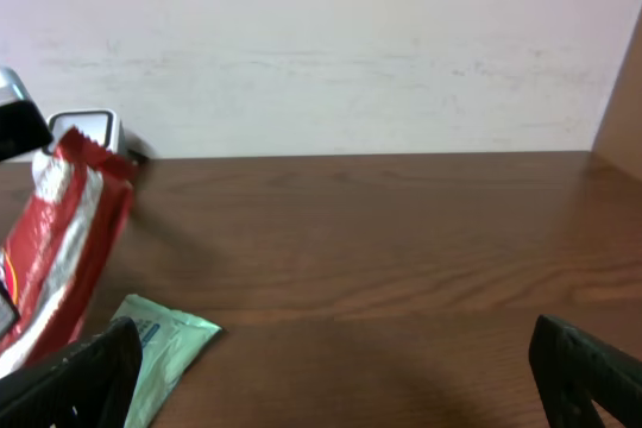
Is the packet near <174, 332> to your left, gripper-wise?
Answer:
Yes.
remaining end effector advance to the packet near <174, 332>? No need to be exact.
Answer:
Approx. 15 cm.
